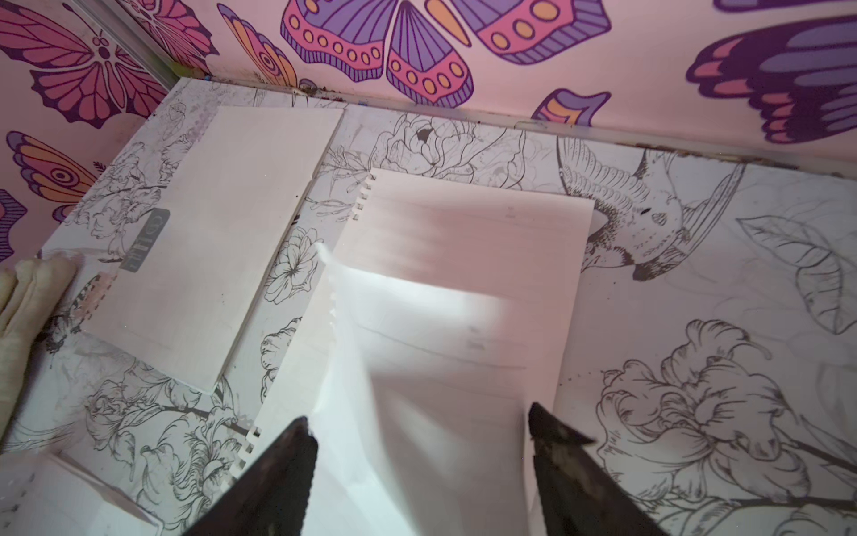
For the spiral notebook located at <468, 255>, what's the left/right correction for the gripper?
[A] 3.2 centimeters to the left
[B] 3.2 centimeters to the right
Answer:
B
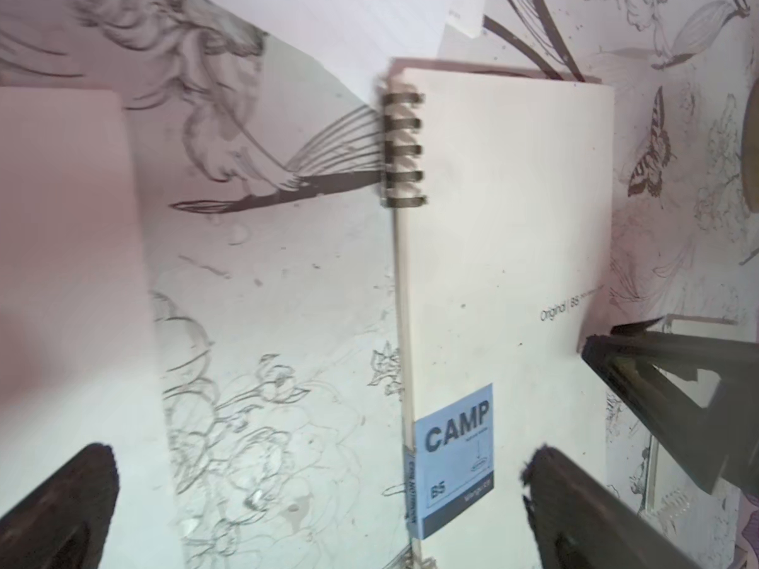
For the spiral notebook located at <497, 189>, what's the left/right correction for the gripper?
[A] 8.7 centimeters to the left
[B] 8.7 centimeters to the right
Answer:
B
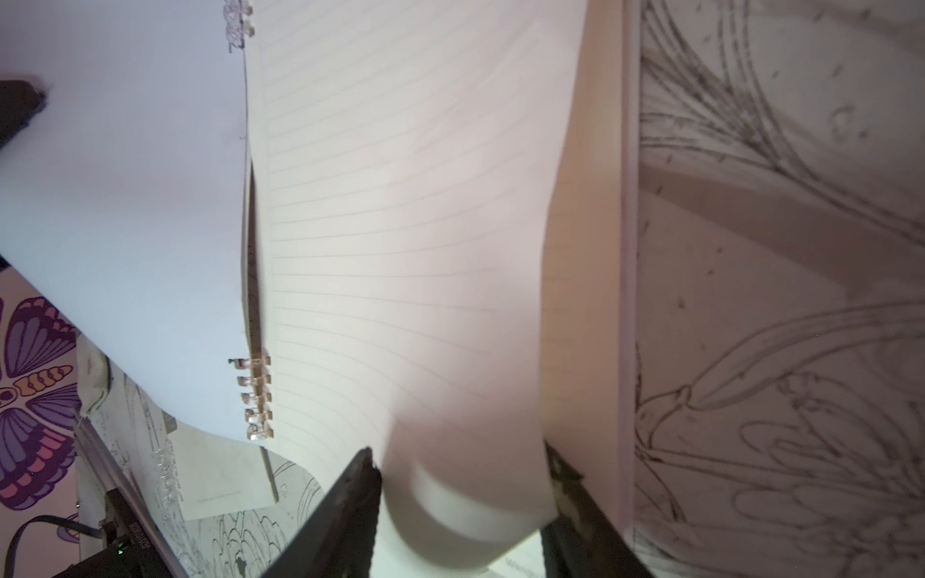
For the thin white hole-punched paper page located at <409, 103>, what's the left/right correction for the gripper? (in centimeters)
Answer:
1.4 centimeters to the left
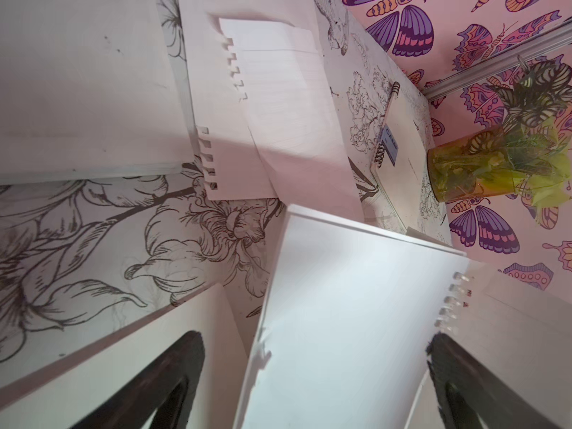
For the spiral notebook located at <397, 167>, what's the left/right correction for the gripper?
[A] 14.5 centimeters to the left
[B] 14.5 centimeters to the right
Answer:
B
